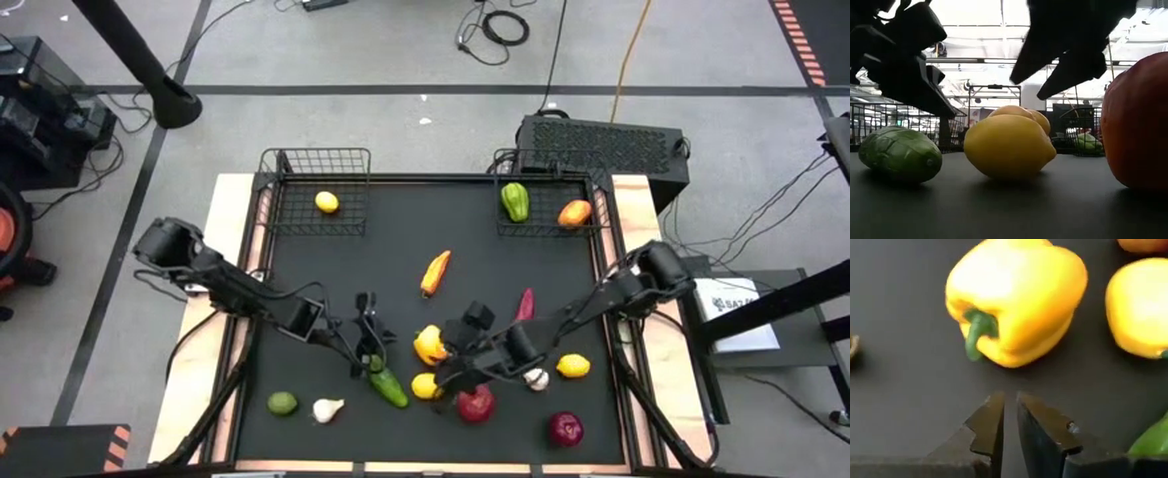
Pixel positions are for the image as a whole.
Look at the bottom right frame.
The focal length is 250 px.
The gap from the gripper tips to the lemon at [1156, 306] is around 4.4 inches.
